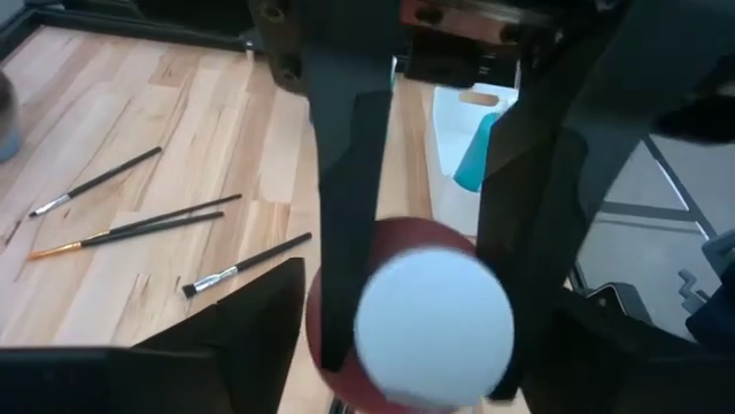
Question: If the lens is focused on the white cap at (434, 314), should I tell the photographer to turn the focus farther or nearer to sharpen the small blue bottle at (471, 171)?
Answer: farther

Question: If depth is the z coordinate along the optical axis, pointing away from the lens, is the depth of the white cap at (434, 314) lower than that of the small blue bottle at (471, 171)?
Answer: yes

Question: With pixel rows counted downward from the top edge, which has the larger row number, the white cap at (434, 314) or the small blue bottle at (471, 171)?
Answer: the white cap

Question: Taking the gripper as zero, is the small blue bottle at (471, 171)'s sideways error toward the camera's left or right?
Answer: right

